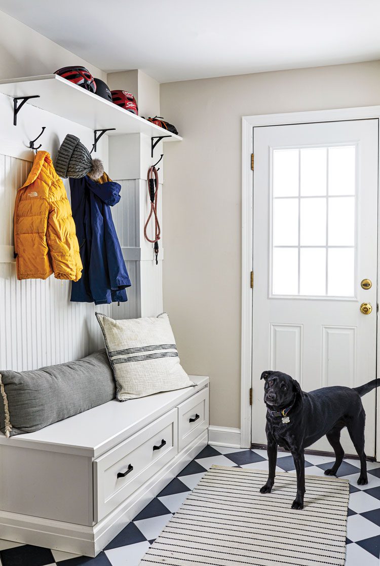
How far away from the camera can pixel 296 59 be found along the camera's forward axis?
316 centimetres

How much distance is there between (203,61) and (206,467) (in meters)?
2.52

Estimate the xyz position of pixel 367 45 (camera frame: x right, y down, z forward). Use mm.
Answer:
(1010, -1355, 2939)

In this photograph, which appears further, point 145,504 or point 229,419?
point 229,419

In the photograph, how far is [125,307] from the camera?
3.45 m

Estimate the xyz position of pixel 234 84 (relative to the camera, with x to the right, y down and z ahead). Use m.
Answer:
(0.30, -1.34, 3.47)

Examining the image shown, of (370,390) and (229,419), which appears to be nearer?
(370,390)

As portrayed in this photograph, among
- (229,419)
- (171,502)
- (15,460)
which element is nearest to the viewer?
(15,460)

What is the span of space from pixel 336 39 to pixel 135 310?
2010mm

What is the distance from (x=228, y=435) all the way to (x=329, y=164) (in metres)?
1.93

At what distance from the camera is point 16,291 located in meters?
2.54

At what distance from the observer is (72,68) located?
2.47 metres

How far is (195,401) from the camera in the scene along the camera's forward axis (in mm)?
3289

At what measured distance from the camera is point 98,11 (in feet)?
8.22

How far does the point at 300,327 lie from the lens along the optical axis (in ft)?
11.1

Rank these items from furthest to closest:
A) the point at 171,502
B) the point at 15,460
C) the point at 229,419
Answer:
the point at 229,419
the point at 171,502
the point at 15,460

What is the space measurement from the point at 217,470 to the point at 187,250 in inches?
58.1

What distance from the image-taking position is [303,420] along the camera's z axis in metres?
2.60

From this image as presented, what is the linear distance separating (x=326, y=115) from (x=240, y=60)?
64 cm

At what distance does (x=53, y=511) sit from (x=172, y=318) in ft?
5.57

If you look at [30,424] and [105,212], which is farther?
[105,212]

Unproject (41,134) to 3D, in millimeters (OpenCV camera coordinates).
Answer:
(-758, -762, 2635)

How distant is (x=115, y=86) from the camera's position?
3398 mm
